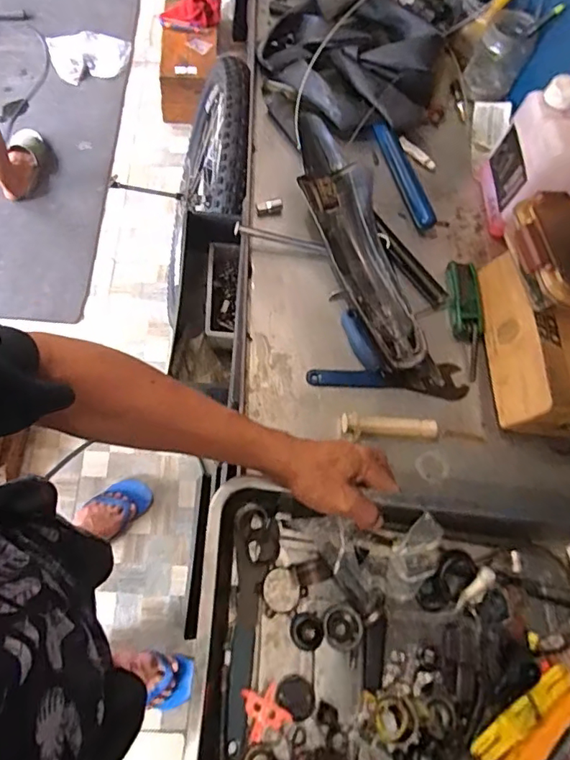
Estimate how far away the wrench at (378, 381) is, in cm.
64.4
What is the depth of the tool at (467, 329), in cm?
67.4
